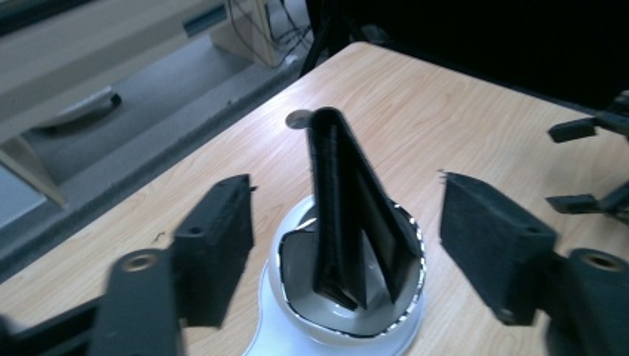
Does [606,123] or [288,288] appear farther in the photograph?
[606,123]

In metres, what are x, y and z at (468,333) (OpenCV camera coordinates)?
(0.143, 0.144, 0.298)

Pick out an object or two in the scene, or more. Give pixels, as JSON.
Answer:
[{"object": "holder", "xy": [297, 327]}, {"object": "case", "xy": [334, 184]}]

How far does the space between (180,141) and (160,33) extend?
0.43 meters

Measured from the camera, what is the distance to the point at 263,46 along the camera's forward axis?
162.5cm

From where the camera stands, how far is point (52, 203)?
1.27m

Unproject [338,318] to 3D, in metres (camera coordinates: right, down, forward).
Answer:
(0.019, 0.111, 0.254)

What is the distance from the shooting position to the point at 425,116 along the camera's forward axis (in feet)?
1.61

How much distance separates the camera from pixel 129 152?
4.609 ft

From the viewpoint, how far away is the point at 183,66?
1.81 meters

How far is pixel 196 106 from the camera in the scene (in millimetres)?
1557

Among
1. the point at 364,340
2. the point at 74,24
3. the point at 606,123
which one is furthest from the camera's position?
the point at 74,24

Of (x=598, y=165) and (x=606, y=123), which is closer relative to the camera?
(x=606, y=123)

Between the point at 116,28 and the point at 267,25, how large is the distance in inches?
26.91

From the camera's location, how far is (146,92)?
168.7cm

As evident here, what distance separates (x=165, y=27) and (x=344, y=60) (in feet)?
3.08

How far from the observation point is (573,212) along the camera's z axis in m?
0.32

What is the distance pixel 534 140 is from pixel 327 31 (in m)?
1.14
